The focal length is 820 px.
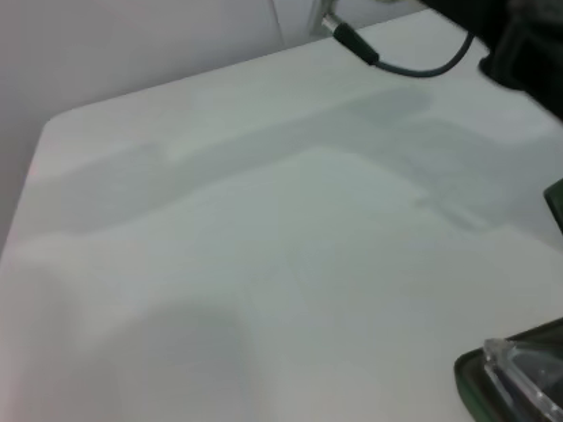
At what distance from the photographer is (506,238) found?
40.4 centimetres

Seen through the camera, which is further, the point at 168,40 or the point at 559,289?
the point at 168,40

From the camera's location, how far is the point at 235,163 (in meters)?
0.56

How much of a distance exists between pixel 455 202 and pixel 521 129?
94mm

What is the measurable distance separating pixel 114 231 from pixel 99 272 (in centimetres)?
4.5

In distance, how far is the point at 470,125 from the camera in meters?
0.53

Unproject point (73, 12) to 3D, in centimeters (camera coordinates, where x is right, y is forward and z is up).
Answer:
(-17.4, 71.1, 16.7)

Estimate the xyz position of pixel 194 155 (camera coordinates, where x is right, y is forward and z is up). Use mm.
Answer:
(-61, 581, 39)

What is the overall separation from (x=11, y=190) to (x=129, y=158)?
0.725 ft

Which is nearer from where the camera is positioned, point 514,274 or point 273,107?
point 514,274

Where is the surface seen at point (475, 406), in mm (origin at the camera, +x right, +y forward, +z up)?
(73, 304, -73)

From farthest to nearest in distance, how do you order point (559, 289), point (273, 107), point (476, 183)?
point (273, 107), point (476, 183), point (559, 289)

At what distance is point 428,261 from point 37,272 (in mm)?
227

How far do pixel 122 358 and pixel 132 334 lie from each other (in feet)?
0.06

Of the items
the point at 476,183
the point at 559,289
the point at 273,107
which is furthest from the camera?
the point at 273,107

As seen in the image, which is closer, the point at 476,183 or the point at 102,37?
the point at 476,183

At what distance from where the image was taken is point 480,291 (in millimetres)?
370

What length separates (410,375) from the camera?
1.090 ft

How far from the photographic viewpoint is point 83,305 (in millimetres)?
438

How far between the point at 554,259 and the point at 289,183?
0.18m

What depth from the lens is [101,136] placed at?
0.65m

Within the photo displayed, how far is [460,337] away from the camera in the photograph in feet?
1.13

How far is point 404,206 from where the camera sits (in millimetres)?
453
